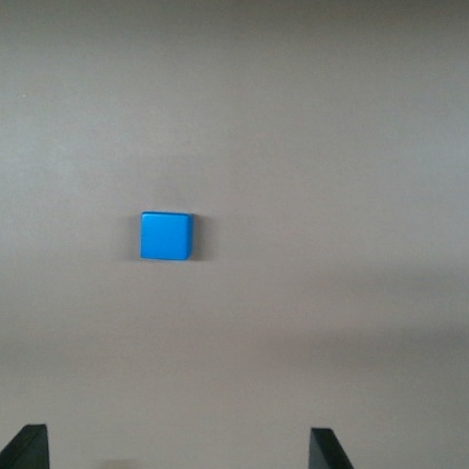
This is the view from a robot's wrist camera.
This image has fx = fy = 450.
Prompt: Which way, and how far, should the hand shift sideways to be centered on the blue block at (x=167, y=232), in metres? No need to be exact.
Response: With respect to the gripper tips, the lateral displacement of the blue block at (x=167, y=232) is 0.03 metres left.

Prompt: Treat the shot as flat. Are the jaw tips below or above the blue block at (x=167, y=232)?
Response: In the shot, the jaw tips are below the blue block at (x=167, y=232).

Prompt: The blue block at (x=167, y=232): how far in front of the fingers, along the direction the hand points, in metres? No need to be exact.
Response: The along-axis distance from the fingertips to the blue block at (x=167, y=232) works out to 0.31 metres.

